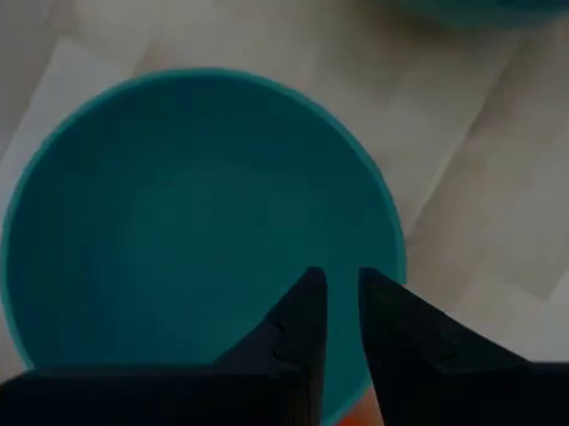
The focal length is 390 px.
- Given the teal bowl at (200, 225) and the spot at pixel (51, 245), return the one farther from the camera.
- the teal bowl at (200, 225)
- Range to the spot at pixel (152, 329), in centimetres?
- 18.7 centimetres
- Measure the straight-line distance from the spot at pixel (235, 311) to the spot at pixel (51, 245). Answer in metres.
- 0.087 metres
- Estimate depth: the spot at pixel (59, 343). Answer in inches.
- 6.3 inches
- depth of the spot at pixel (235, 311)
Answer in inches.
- 7.8 inches
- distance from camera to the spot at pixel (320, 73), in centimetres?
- 20.3 centimetres
